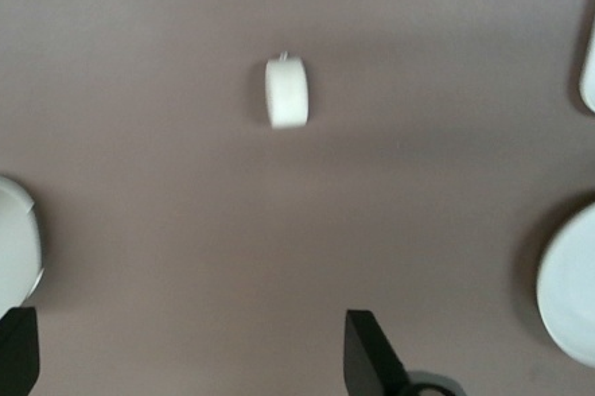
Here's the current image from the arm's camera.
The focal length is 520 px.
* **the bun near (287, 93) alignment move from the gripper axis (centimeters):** right by 6.8; up by 8.0
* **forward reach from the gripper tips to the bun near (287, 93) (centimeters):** 32.3
